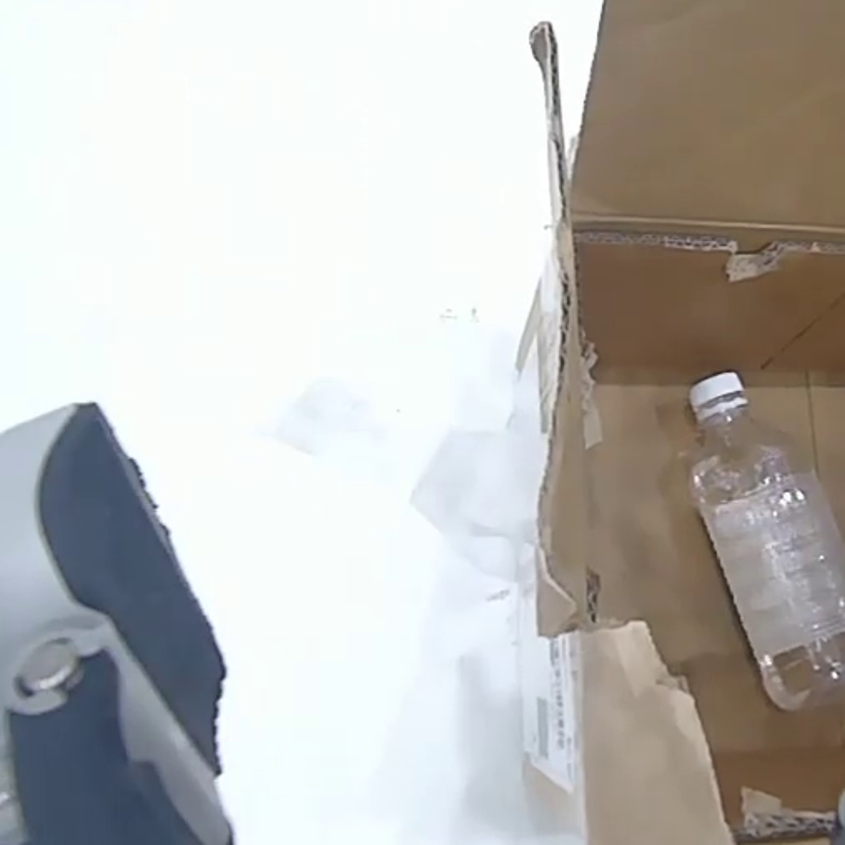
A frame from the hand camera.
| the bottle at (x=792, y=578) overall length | 18 centimetres |
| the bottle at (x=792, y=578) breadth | 6 centimetres |
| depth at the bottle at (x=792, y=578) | 41 centimetres |
